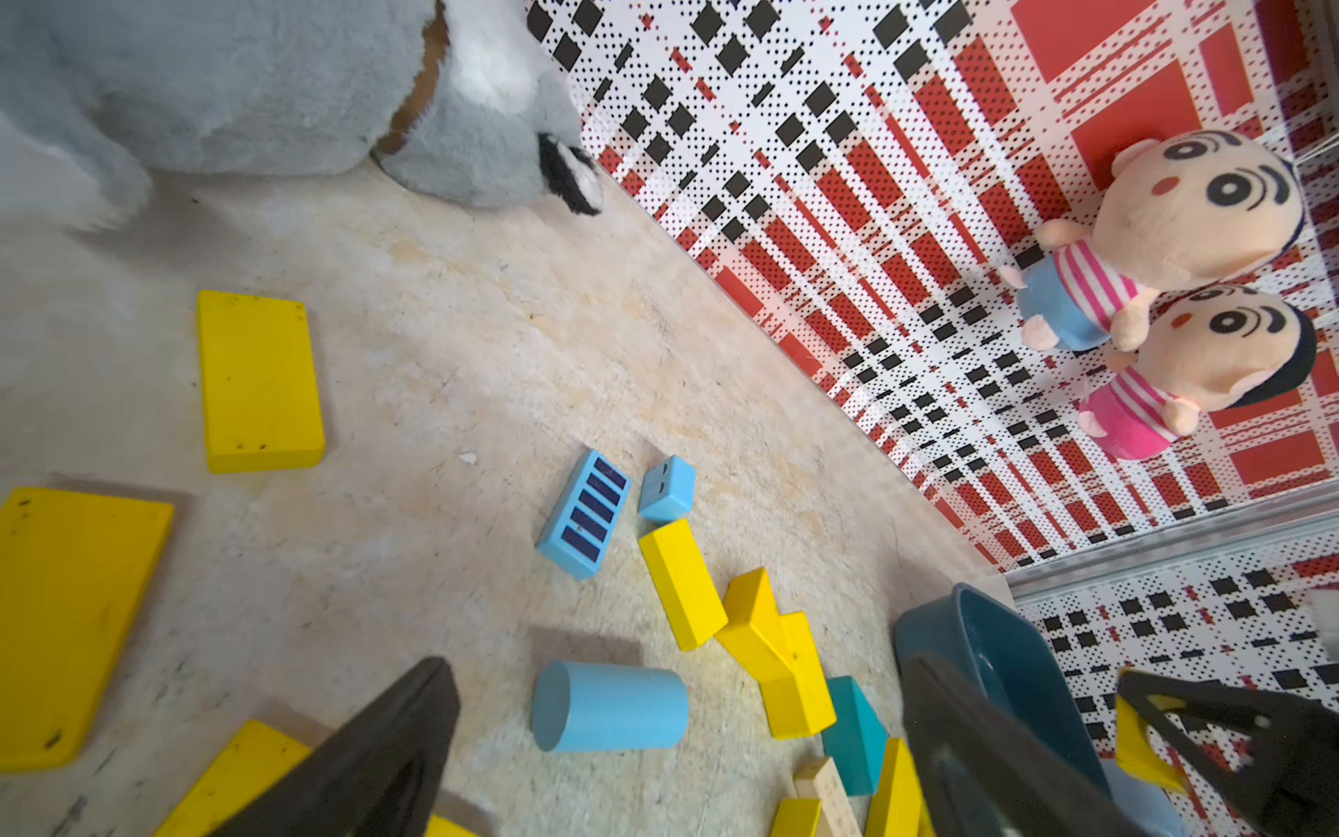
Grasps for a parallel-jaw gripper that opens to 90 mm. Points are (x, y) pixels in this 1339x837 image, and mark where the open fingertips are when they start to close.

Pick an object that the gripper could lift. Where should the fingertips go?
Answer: [[149, 384], [343, 389]]

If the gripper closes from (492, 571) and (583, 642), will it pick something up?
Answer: No

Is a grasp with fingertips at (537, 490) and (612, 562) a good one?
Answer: Yes

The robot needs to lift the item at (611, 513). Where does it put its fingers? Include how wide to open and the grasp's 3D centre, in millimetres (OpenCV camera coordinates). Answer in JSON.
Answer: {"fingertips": [[541, 483], [619, 543]], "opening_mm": 52, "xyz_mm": [-50, 49, 246]}

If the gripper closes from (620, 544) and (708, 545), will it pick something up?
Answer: Yes

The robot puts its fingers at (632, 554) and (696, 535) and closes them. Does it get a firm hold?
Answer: Yes

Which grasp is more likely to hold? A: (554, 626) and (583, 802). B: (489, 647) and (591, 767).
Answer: A

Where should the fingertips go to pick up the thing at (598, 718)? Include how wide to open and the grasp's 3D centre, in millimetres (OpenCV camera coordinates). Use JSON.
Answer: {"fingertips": [[598, 788], [603, 644]], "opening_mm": 50, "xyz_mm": [-33, 120, 203]}

